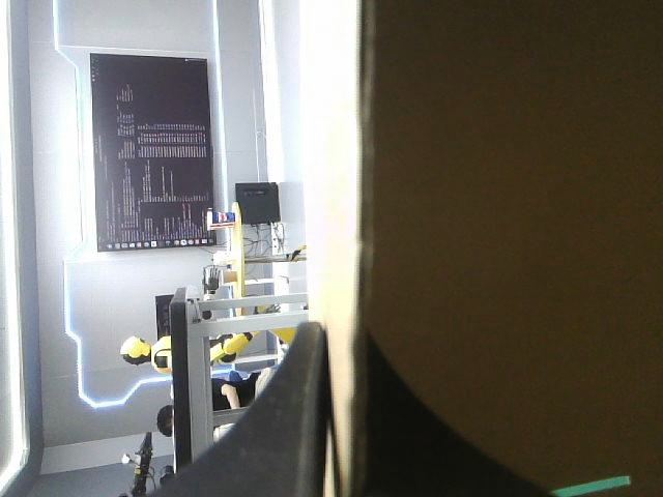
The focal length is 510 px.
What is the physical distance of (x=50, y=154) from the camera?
518.2 cm

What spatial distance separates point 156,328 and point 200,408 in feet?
11.246

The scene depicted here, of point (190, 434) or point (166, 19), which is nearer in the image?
point (190, 434)

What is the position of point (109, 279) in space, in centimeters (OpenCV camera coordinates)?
(-218.2, 56.3, 516.6)

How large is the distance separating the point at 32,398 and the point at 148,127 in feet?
9.266

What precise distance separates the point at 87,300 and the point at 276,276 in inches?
73.24

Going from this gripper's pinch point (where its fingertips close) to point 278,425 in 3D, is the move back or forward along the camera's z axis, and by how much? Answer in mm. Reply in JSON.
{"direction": "back", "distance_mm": 45}

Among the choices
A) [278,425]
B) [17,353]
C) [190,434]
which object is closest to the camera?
[278,425]

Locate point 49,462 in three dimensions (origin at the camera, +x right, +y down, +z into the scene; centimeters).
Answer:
(-261.2, 225.5, 486.4)

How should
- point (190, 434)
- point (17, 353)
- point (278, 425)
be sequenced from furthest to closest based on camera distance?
point (17, 353)
point (190, 434)
point (278, 425)

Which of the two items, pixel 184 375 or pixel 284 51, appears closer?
pixel 184 375

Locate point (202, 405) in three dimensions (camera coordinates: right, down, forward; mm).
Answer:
(-488, 715, 2016)

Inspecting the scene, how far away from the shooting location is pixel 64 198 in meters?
5.160

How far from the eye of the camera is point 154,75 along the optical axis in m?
5.519

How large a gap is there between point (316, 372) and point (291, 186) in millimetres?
5432

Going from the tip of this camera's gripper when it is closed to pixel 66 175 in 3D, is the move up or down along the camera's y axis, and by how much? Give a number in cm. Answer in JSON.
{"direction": "up", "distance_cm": 51.0}

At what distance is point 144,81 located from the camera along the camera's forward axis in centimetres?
548.5

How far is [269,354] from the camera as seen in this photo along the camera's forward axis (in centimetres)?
517.7

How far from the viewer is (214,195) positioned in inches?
217.39

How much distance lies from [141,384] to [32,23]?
3848 millimetres

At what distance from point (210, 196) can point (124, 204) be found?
860mm

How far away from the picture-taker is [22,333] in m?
4.653

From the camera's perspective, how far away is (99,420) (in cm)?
499.5

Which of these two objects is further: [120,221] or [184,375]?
[120,221]

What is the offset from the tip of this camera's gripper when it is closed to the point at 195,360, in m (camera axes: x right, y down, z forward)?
(-0.520, 0.511, 1.902)

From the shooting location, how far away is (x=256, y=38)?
230.22 inches

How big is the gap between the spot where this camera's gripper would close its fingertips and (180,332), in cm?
201.8
